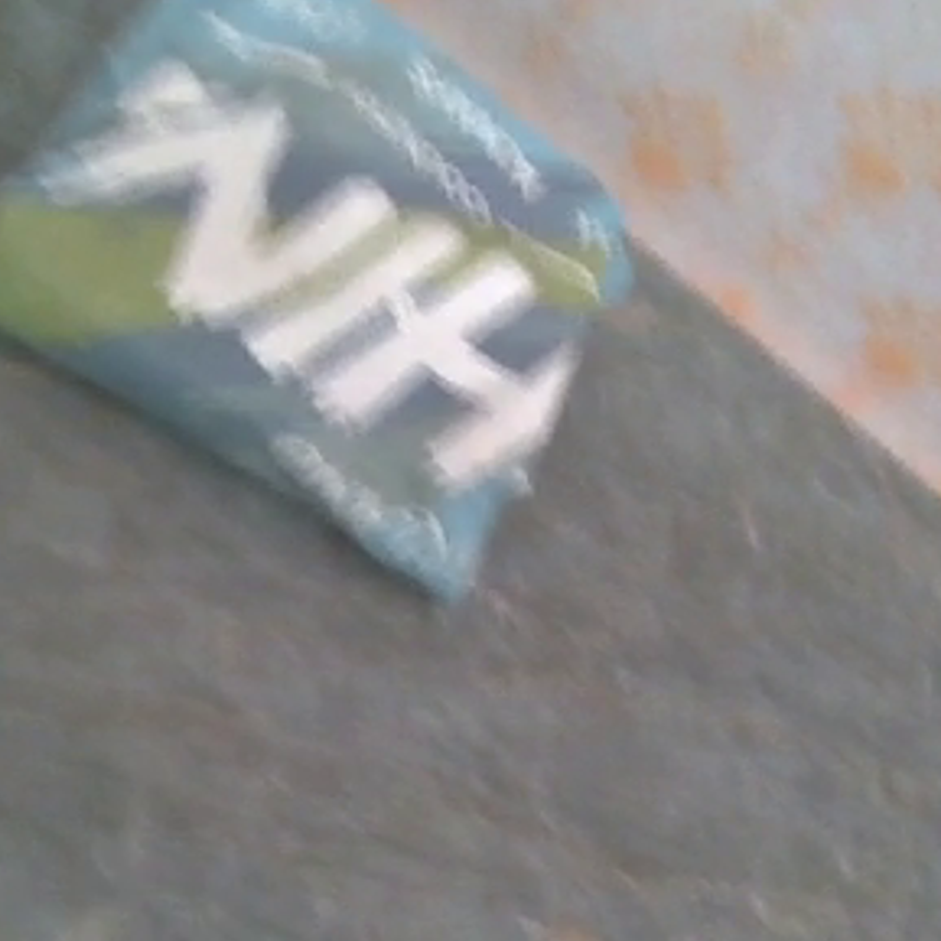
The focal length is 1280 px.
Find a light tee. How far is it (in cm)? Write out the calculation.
Location: (297, 301)
Opposite edges: (77, 96), (566, 395)
Apparent size = √((566 - 77)² + (395 - 96)²) = 573 px
Actual size ≈ 20.2 cm
Depth = focal length · actual size / apparent size = 1280 · 20.2 / 573 = 45.1 cm
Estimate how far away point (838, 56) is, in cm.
50.8
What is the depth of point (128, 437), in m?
0.432
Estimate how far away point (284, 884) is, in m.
0.392
